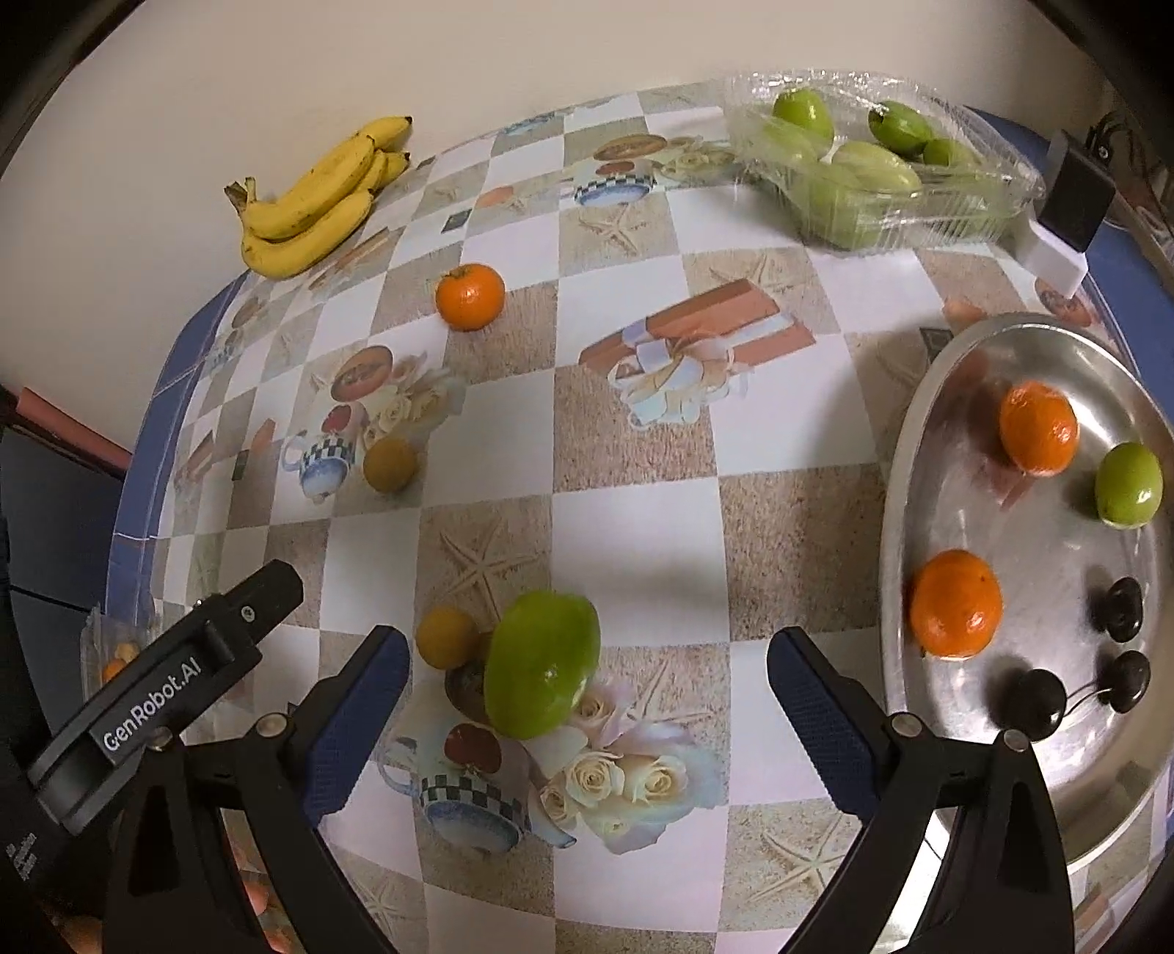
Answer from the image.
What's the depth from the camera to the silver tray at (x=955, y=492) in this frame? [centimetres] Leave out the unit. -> 12.9
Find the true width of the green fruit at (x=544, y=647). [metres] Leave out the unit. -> 0.034
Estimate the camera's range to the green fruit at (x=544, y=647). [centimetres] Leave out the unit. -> 13.2
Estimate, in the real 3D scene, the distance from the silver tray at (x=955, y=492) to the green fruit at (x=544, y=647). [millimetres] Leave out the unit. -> 162
